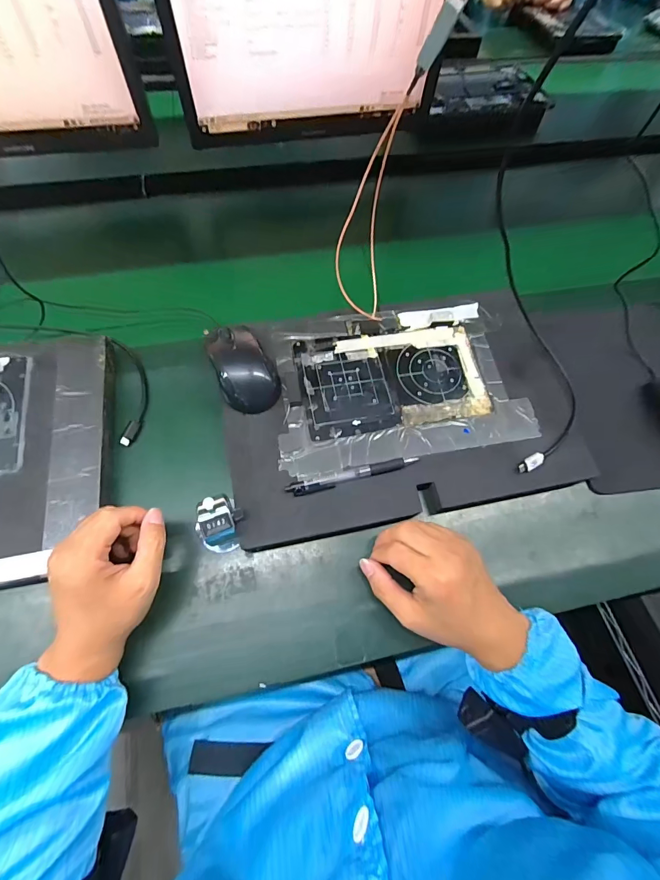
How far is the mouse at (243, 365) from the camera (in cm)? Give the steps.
Edge pixels: (225, 327), (259, 414)
Physical size: about 10.3 cm
Size in pixels = sqrt((259 - 225)^2 + (414 - 327)^2) = 93 px
Focal length: about 380 px
Distance from the camera = focal length * physical size / size in pixels = 380 * 10.3 / 93 = 42.1 cm
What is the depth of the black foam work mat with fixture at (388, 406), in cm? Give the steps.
Edge pixels: (225, 446), (560, 380)
Physical size: about 39.8 cm
Size in pixels = sqrt((560 - 225)^2 + (446 - 380)^2) = 341 px
Distance from the camera = focal length * physical size / size in pixels = 380 * 39.8 / 341 = 44.4 cm
